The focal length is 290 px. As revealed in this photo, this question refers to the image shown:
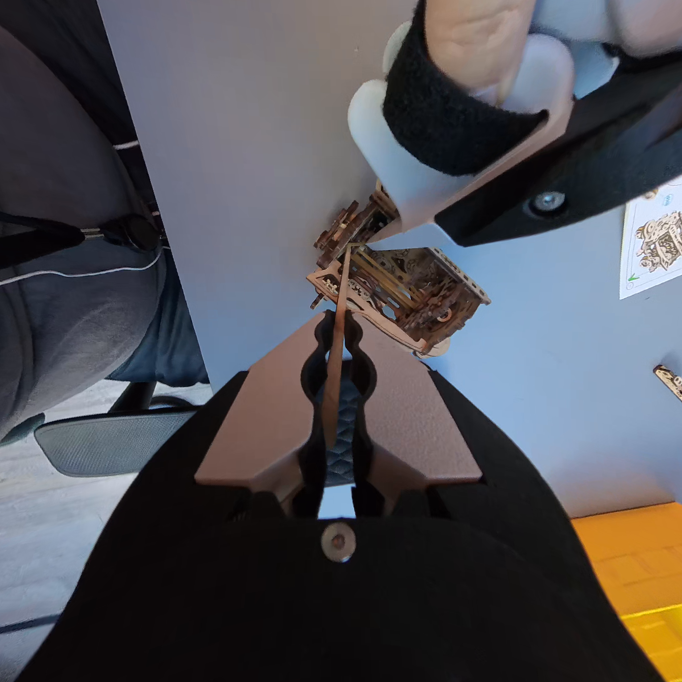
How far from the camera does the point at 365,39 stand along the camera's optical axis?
16.6 cm

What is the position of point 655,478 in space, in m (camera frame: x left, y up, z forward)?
(-0.400, -0.175, 0.372)

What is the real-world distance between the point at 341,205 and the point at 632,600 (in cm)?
46.5

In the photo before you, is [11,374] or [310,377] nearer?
[310,377]

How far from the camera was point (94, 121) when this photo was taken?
0.243 m

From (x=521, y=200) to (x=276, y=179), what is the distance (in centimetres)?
16.0

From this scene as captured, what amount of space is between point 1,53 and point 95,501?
4.882 feet

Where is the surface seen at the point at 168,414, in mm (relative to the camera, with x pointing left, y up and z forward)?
(218, -91, 371)

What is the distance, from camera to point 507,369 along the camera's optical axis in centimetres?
27.3

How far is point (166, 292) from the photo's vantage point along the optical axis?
1.068 ft

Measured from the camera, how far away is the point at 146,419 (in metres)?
0.372

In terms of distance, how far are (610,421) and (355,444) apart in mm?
381

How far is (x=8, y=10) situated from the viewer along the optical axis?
0.732 feet

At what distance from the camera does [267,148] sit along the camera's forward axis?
18.1cm

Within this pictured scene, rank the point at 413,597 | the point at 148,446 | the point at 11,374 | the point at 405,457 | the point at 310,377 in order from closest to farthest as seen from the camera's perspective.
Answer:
the point at 413,597 < the point at 405,457 < the point at 310,377 < the point at 11,374 < the point at 148,446

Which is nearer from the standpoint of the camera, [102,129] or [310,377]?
[310,377]

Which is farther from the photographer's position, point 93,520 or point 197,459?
point 93,520

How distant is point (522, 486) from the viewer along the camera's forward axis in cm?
6.2

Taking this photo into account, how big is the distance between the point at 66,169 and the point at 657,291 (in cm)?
48.4

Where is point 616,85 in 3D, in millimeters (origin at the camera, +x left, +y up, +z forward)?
(-59, 55, 61)

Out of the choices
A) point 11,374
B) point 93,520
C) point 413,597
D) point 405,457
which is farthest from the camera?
point 93,520

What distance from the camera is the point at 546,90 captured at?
0.071m

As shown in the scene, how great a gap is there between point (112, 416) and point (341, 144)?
0.408 metres
